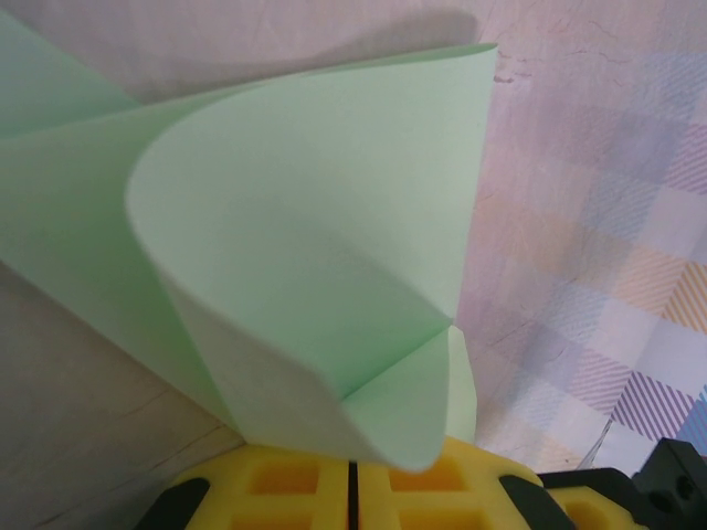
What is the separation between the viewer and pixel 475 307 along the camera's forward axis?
0.395 ft

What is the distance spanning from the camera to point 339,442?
0.242 feet

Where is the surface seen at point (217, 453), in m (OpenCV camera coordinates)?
(-0.021, 0.030, 0.070)

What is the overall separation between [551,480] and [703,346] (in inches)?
23.59

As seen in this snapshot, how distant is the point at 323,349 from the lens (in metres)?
0.07

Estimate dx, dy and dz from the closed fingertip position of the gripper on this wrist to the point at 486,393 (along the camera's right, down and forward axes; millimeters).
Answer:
(50, 11, 65)

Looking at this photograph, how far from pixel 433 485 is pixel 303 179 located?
54 mm

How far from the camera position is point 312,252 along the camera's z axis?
0.06m

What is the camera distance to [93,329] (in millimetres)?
48

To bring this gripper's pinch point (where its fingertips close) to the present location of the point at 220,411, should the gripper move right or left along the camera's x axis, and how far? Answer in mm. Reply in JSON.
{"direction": "left", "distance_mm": 20}

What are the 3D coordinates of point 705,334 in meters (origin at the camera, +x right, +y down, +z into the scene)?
(0.472, 0.089, 0.566)

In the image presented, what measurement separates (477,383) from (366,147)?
11.0cm

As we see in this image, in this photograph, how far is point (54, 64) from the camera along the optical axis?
1.46 inches

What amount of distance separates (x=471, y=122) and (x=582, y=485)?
0.12 m

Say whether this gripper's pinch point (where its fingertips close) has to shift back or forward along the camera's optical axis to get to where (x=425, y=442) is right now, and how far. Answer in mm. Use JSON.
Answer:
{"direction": "back", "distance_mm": 20}

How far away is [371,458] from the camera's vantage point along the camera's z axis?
68 millimetres

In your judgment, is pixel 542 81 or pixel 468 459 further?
pixel 542 81

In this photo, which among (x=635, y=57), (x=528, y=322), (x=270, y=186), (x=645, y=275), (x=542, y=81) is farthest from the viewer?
(x=645, y=275)

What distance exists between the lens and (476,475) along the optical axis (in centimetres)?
6.3

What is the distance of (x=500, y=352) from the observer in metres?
0.15

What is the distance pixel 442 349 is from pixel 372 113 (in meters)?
0.06

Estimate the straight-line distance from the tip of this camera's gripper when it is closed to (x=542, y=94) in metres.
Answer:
0.09

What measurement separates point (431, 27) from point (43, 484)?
0.08 m

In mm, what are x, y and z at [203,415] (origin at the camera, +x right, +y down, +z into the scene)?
(-21, 22, 64)

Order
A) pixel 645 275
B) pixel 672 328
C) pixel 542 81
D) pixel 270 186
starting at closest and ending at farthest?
pixel 270 186 → pixel 542 81 → pixel 645 275 → pixel 672 328

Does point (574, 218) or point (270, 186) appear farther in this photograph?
point (574, 218)

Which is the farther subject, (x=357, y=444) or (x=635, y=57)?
(x=635, y=57)
